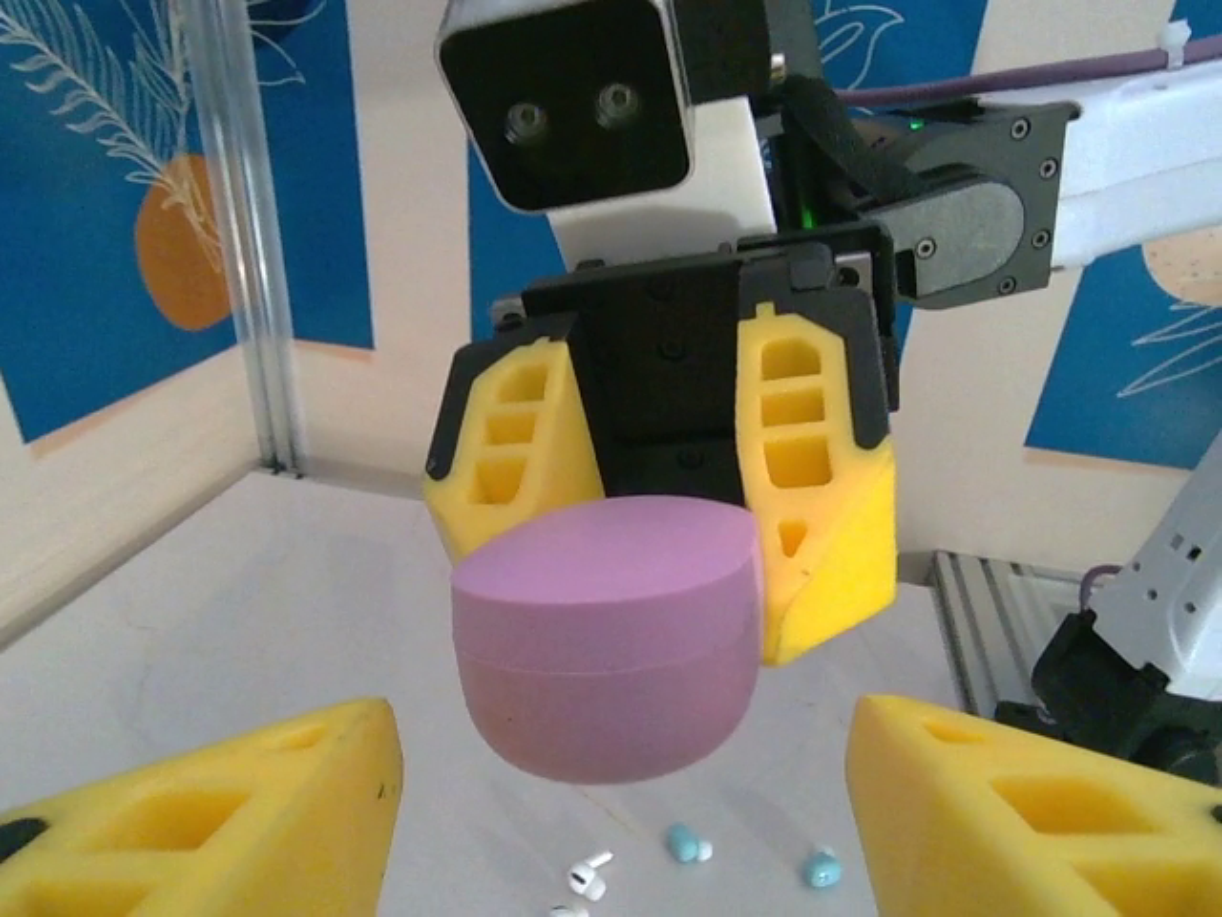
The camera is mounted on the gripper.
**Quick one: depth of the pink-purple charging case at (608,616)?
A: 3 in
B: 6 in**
A: 3 in

